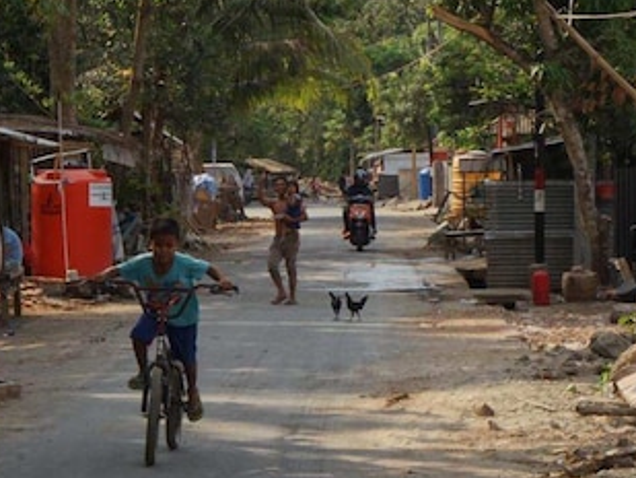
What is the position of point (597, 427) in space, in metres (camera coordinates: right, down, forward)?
(2.14, 1.44, 13.24)

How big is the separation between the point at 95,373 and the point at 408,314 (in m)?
7.99

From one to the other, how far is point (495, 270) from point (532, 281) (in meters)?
1.97

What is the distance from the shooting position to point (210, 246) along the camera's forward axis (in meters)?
44.0

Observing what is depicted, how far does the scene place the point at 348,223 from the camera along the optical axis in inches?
1668

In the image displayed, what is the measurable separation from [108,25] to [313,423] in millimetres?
28259

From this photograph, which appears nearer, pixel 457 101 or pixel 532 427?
pixel 532 427

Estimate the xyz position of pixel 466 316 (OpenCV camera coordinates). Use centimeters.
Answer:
(201, 105, 2351)

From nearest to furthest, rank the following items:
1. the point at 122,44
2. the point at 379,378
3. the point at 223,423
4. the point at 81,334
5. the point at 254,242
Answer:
the point at 223,423
the point at 379,378
the point at 81,334
the point at 122,44
the point at 254,242

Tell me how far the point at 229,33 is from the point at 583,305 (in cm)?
1643

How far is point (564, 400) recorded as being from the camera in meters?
14.6

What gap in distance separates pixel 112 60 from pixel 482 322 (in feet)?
67.6

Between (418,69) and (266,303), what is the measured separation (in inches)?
1480

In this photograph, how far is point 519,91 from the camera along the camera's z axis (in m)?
33.5

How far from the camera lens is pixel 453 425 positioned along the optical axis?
13.4 meters

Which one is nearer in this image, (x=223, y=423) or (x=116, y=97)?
(x=223, y=423)

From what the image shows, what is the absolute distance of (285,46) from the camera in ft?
129

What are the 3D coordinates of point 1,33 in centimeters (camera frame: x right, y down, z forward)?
(-674, -435, 3670)

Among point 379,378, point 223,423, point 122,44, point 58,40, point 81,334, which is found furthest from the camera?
point 122,44

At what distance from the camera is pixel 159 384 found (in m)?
11.1

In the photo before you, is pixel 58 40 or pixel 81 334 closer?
pixel 81 334

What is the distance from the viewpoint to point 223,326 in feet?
70.1

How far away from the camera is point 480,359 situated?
18.0 meters
